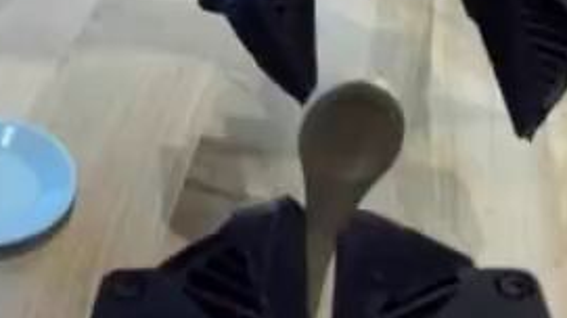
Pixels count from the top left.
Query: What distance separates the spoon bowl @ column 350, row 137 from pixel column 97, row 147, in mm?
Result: ~263 mm
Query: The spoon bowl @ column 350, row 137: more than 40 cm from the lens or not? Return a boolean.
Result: false
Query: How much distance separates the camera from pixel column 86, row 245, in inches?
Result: ~14.6 in
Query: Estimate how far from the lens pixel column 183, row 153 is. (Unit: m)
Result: ~0.428 m
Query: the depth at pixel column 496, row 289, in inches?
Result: ~5.5 in
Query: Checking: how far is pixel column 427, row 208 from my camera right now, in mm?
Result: ~452 mm
